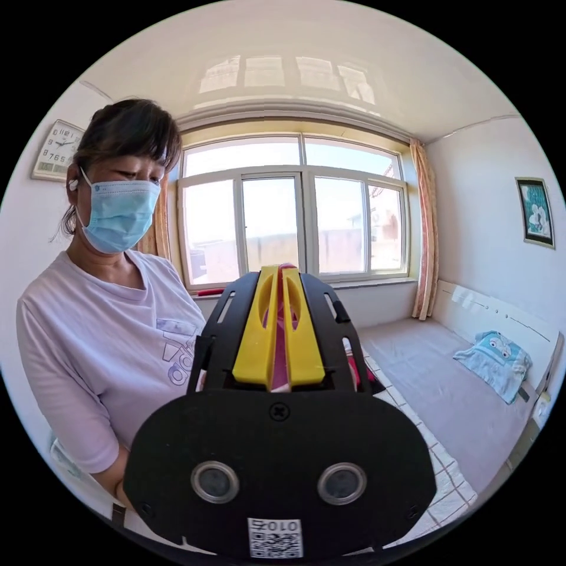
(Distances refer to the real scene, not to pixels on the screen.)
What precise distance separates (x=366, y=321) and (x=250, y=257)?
5.399ft

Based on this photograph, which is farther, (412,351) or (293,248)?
(293,248)

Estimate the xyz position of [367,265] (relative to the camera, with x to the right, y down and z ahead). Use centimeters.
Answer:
(109.9, -31.5, 202.6)

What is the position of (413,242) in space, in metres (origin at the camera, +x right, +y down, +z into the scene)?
(1.911, -0.696, 1.980)

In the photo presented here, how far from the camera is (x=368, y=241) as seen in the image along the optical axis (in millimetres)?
1971

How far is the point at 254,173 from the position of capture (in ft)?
5.552

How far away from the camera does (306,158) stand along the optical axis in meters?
1.700

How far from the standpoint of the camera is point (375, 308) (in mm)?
1903

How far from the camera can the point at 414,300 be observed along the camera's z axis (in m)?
1.927

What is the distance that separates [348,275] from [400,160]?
2114 millimetres

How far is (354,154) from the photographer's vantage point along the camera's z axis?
1756 millimetres

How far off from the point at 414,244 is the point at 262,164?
2372 mm

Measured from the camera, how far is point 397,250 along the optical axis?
6.873ft

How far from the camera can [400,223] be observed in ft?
6.600

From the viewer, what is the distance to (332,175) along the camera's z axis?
1746 mm

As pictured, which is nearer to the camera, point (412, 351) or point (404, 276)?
point (412, 351)

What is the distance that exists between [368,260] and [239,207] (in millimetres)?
1753

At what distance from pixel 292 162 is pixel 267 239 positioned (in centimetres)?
103.8

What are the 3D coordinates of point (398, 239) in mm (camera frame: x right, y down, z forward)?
(1696, -737, 2060)

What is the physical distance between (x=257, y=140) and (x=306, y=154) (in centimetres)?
64.6
